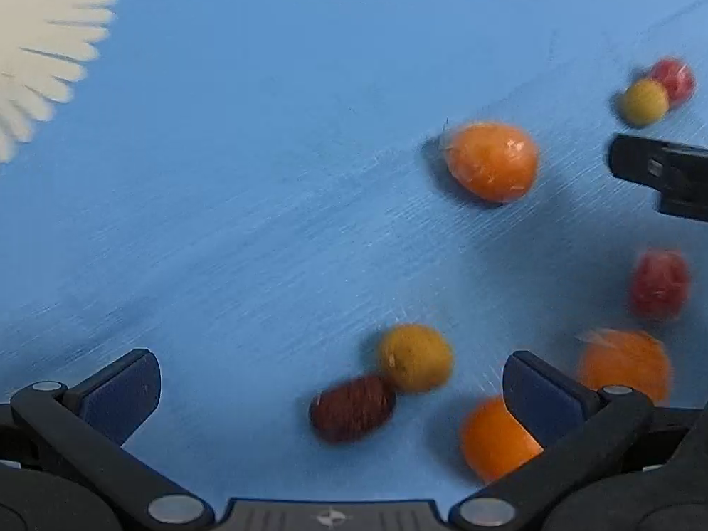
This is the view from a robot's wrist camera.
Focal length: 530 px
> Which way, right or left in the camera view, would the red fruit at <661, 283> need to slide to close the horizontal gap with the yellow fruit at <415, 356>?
left
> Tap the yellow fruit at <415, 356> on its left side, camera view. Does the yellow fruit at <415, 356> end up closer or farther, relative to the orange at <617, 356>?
closer
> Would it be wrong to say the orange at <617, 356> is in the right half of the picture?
no
